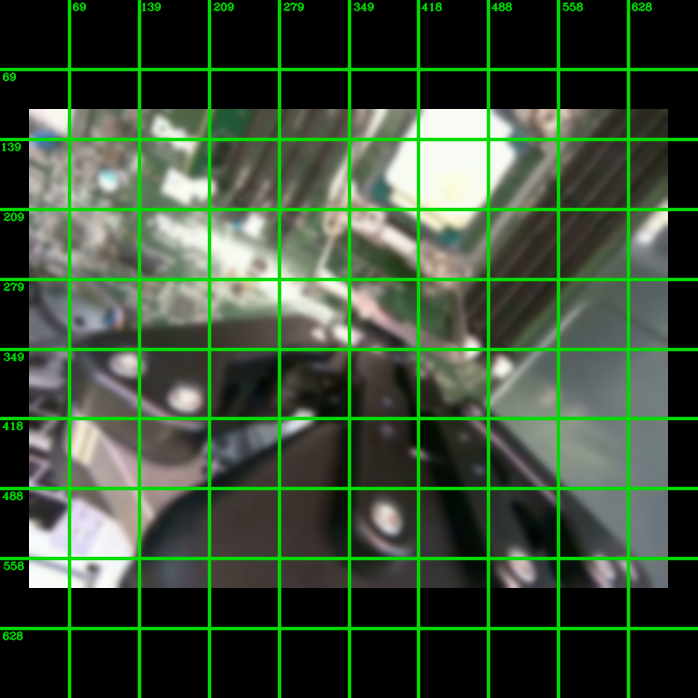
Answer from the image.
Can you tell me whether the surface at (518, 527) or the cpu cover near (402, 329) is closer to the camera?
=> The surface at (518, 527).
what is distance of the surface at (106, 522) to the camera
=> 153 mm.
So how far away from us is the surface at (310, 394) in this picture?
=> 113 mm.
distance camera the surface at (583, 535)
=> 86 mm.
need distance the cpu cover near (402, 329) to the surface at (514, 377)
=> 90 mm.
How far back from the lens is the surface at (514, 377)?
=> 210 mm.
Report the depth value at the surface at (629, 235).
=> 184 mm.
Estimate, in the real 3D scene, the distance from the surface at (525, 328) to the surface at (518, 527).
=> 147 mm.
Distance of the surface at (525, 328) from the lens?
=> 201 mm.
